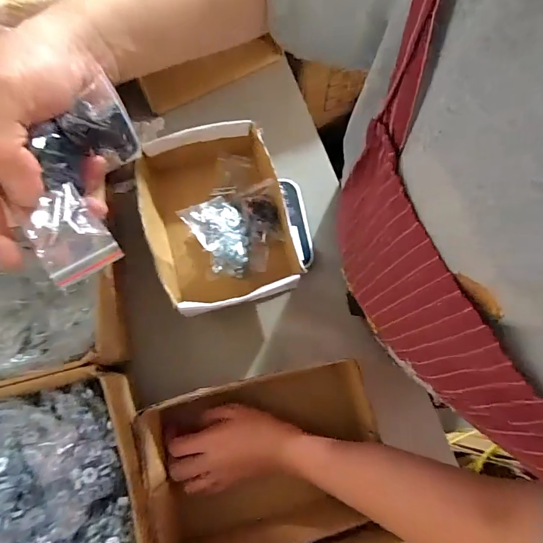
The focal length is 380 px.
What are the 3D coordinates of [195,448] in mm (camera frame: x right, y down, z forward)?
(-89, 207, 442)

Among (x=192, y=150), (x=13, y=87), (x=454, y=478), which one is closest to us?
(x=13, y=87)

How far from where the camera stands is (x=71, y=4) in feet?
0.76

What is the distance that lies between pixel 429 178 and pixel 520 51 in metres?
0.07

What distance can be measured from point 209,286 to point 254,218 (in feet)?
0.36

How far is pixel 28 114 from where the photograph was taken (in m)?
0.20

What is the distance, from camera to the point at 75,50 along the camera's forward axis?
0.739 feet

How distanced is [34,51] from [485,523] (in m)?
0.44

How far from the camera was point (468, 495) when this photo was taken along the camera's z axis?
313mm

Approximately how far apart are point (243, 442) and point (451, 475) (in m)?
0.22

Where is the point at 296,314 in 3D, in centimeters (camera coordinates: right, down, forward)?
(3.5, 5.9, 52.4)

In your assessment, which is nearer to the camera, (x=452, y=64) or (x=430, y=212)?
(x=452, y=64)

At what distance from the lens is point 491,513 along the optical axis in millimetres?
294

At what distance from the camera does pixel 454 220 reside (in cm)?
19.9

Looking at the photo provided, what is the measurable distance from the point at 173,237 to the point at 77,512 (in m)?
0.33

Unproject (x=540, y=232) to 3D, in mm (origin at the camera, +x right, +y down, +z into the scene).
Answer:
(120, -18, 169)

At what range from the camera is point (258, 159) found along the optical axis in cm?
54.8

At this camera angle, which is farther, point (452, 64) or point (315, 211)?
point (315, 211)

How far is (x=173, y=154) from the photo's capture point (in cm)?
52.7

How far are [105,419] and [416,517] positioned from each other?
314 mm

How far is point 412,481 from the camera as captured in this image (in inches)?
13.56

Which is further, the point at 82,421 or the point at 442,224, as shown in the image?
the point at 82,421

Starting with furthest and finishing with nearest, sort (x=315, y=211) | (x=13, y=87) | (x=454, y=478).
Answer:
(x=315, y=211) > (x=454, y=478) > (x=13, y=87)
